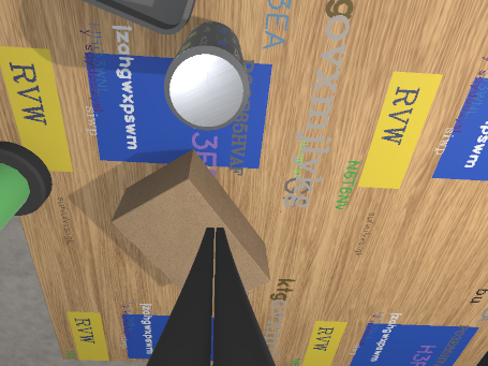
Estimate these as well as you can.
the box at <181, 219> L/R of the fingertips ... left
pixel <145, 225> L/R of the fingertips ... left
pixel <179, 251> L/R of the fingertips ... left
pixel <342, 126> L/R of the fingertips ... right
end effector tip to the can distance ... 3.8 inches
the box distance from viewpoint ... 13.4 inches
